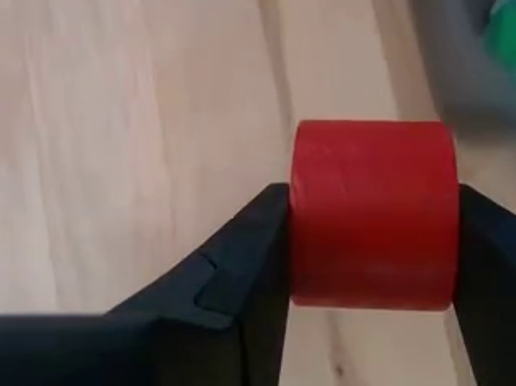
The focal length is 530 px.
Looking at this image, is the red block at (372, 170) narrow enough for a gripper whose fingers open to 2 inches?
Yes
Horizontal centring check: should the red block at (372, 170) move left or right, with the camera held still?
Left
